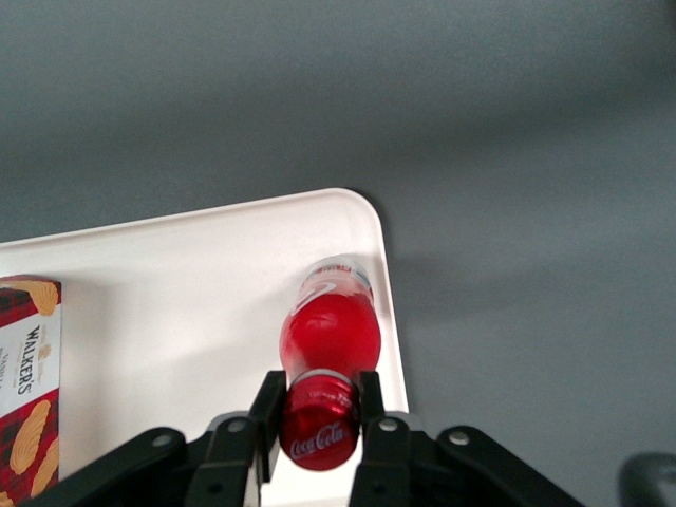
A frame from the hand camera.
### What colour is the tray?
The tray is white, with a slightly creamy tint.

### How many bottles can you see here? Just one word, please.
One

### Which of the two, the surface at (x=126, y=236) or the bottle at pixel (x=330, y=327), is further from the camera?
The surface at (x=126, y=236)

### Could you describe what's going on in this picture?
A black gripper is reaching in from the bottom, with its jaws on either side of a Coca-Cola bottle's red cap. The bottle lies on a pale tray with rounded corners, and a red tartan Walkers package is partly visible at the left edge. Everything is set against a plain grey surface.

